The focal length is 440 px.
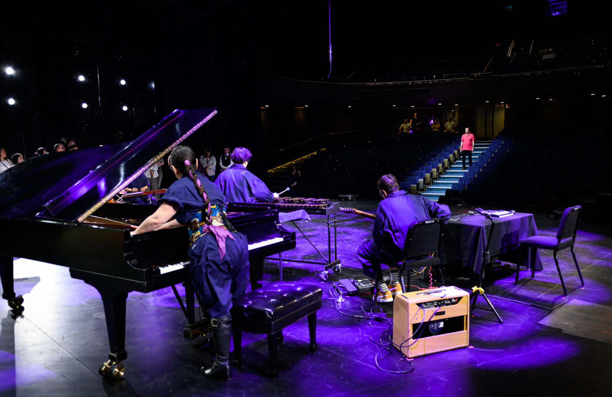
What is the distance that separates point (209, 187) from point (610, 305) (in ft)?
11.6

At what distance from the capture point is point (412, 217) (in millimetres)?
3500

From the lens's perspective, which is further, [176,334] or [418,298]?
[176,334]

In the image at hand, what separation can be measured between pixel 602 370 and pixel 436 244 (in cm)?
134

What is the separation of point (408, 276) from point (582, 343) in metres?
1.24

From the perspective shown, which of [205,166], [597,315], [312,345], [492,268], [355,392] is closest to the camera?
[355,392]

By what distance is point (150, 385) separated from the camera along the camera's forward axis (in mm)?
2500

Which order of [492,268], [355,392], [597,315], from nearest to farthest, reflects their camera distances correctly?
[355,392], [597,315], [492,268]

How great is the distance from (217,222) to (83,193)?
1.00 m

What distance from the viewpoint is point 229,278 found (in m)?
2.53

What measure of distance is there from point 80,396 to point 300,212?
247cm

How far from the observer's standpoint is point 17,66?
29.0 feet

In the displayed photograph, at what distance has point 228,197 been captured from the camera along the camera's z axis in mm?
4344

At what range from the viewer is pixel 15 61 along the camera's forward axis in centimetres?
881

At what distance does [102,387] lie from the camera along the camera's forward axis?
8.18 feet

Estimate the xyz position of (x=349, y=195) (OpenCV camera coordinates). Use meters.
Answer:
(1.16, -0.07, 11.77)

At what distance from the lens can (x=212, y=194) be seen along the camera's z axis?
2.58 m

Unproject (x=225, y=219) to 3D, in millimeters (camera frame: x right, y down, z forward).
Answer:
(-478, 122, 2592)

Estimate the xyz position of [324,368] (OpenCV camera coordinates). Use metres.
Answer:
(0.11, 1.04, 2.67)

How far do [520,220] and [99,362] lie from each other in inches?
157

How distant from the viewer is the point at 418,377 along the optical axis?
2543 millimetres

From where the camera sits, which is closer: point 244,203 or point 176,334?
point 176,334

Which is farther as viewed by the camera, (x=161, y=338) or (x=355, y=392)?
(x=161, y=338)
